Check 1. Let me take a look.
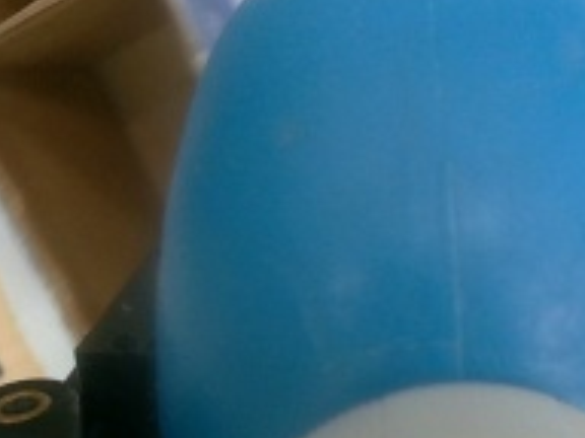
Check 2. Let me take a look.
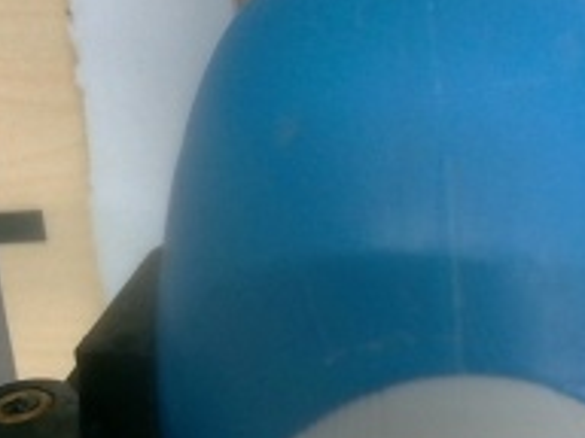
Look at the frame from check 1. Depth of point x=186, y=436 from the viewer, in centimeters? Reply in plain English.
Its depth is about 7.1cm.
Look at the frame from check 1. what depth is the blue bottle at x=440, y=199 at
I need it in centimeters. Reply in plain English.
It's about 6.4cm away.
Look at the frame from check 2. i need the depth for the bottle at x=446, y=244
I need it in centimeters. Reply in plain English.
About 6.3cm from the camera.
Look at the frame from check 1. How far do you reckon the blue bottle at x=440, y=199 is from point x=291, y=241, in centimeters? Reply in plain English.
It's about 1.5cm.
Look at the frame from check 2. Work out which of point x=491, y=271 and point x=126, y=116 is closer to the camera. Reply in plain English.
That's point x=491, y=271.
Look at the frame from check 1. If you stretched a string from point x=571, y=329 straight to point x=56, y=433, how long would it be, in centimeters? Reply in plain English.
Approximately 5.3cm.
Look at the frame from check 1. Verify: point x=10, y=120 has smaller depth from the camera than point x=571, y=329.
no
